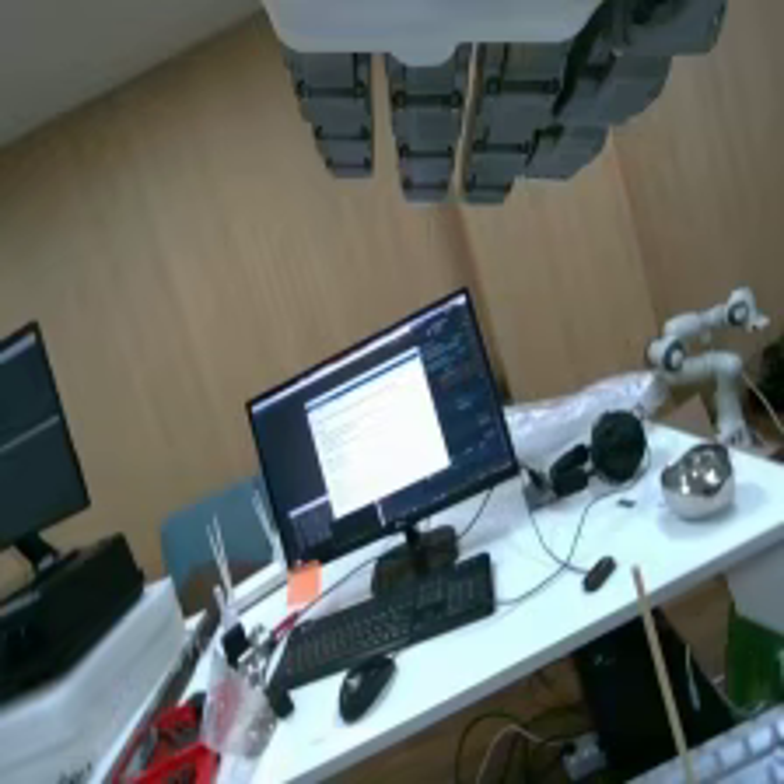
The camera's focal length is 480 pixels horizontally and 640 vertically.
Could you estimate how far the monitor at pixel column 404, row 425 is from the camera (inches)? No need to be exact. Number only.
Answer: 42
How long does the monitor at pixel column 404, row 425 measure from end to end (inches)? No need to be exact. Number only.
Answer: 22
